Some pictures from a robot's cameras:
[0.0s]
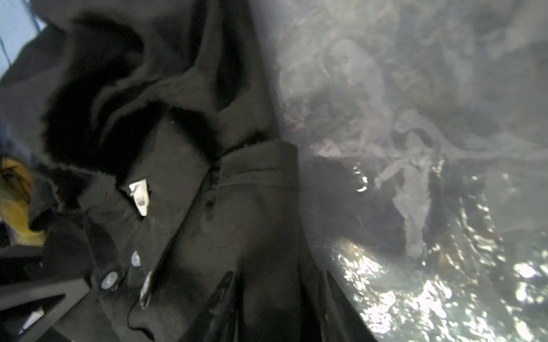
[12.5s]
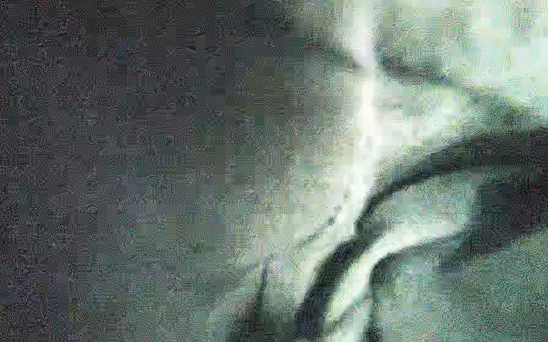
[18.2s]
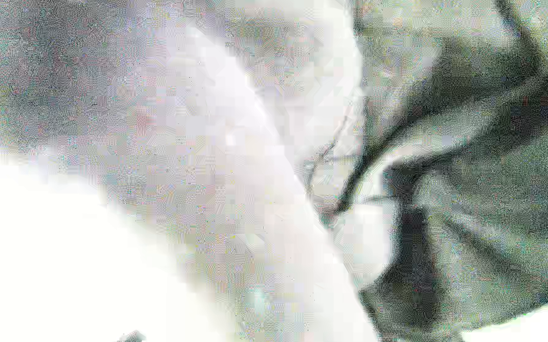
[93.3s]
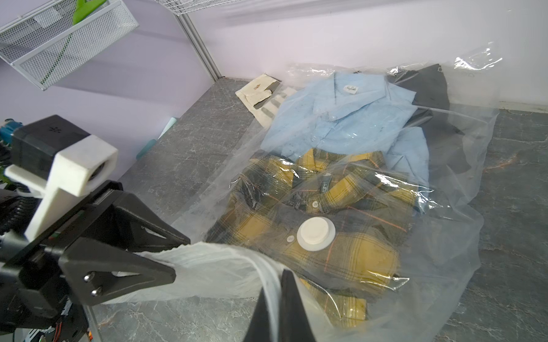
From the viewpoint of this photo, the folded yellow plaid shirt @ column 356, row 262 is 27.9 centimeters away.
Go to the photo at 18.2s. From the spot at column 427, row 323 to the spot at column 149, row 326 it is 8.4 centimeters.
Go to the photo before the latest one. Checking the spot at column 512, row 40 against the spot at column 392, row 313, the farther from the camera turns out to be the spot at column 392, row 313.
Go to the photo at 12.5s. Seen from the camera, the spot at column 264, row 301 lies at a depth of 6.3 centimeters.
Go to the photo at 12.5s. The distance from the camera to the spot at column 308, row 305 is 7.0 centimeters.
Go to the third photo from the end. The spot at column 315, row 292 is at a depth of 7.3 centimeters.
